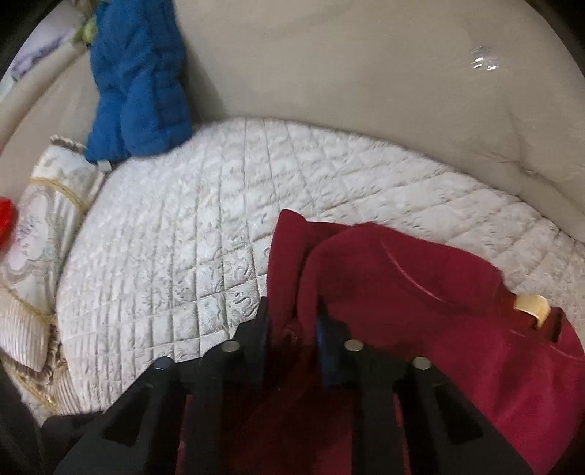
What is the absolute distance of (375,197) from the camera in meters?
0.188

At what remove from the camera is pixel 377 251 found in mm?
141

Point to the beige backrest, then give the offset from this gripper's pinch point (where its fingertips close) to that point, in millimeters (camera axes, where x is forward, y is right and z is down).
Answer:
(347, 61), offset (48, 58, -234)

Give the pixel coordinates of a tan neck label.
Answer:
(529, 305)

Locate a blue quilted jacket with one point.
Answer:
(139,80)

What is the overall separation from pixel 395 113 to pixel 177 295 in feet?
0.960

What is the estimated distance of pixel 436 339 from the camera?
0.106 m

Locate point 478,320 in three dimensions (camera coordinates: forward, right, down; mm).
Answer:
(102, 119, 48)

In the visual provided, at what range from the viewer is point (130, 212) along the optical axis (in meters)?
0.293

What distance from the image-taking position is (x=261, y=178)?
0.789 feet

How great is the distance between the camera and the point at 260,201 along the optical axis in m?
0.223

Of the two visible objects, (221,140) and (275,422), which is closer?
(275,422)

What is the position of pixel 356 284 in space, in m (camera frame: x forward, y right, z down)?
(0.137, 0.040, 0.024)

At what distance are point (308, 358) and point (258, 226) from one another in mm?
133

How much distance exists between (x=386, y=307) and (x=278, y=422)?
0.307 ft

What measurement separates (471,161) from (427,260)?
14.5cm

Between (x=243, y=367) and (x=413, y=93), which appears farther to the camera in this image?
(x=413, y=93)

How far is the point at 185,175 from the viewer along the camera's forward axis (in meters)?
0.290

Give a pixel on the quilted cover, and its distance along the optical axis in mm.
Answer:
(182, 255), 216 mm

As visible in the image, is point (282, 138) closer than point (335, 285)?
No

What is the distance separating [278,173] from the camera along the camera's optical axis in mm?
237
